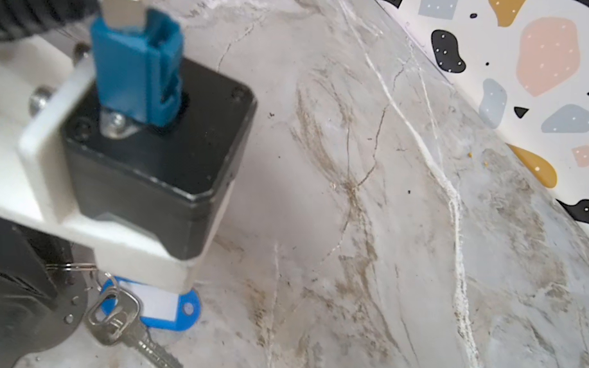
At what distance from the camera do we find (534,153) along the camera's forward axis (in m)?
0.472

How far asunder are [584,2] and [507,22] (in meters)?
0.059

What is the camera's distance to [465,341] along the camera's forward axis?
11.29 inches

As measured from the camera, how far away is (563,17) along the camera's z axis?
1.397 ft

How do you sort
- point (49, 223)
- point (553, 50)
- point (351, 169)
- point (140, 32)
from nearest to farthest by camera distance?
point (140, 32) → point (49, 223) → point (351, 169) → point (553, 50)

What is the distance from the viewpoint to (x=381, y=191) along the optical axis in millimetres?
328

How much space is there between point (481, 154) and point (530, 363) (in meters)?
0.176

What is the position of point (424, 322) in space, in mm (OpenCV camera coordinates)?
(80, 84, 279)

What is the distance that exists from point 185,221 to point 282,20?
0.334 m

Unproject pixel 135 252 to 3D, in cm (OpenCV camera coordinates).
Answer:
(-3.6, 1.5, 9.2)

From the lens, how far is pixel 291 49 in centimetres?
37.0

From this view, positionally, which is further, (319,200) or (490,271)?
(490,271)

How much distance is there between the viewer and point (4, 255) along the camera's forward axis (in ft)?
0.433

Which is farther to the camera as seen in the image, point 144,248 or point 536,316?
point 536,316

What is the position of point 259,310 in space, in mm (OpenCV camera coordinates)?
(-20, 65, 230)

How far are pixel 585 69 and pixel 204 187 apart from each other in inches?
17.71

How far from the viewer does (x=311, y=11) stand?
16.36 inches

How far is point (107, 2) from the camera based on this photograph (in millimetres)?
62

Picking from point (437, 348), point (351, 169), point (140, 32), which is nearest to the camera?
point (140, 32)

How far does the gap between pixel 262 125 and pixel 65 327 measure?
179 mm

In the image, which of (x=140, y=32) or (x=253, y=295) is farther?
(x=253, y=295)

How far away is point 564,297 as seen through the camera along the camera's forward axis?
1.178 feet
